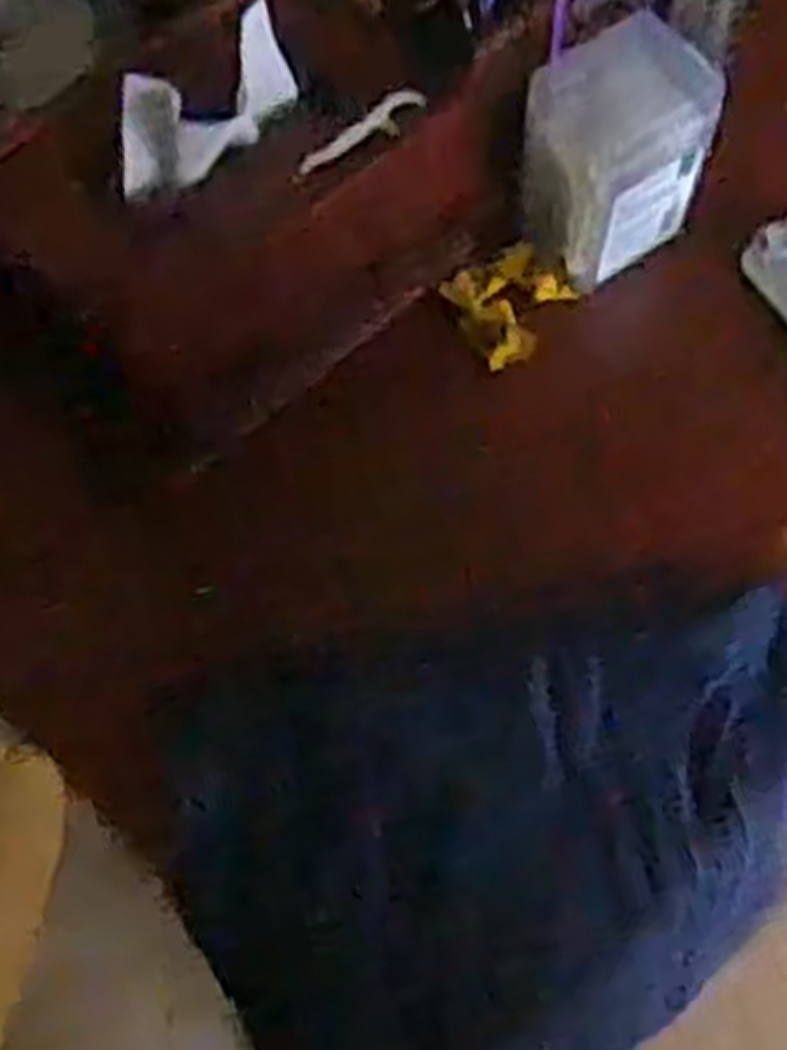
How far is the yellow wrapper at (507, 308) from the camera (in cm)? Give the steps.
Edge pixels: (467, 343), (564, 275)
True size ≈ 6.2 cm
Size in the image = √((564 − 467)² + (343 − 275)²) = 118 px
Focal length ≈ 1290 px
Depth = focal length × true size ÷ size in the image = 1290 × 6.2 ÷ 118 = 67.8 cm
